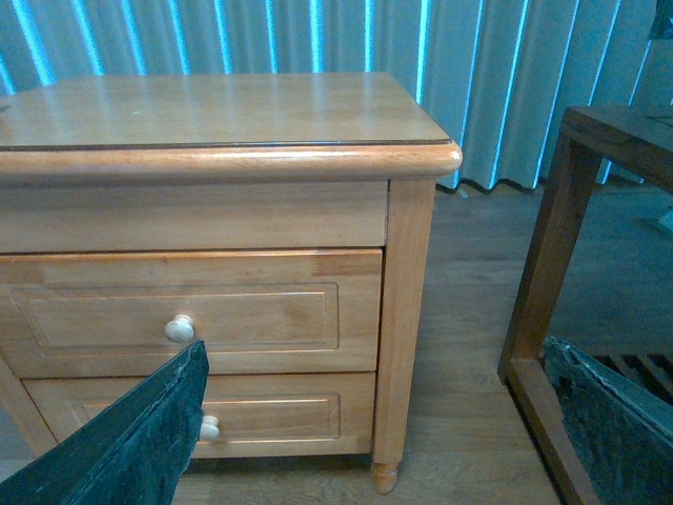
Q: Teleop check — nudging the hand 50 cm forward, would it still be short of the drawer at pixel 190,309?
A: no
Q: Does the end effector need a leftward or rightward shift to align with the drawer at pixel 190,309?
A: left
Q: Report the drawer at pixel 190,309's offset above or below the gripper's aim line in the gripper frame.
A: down 16.8 cm
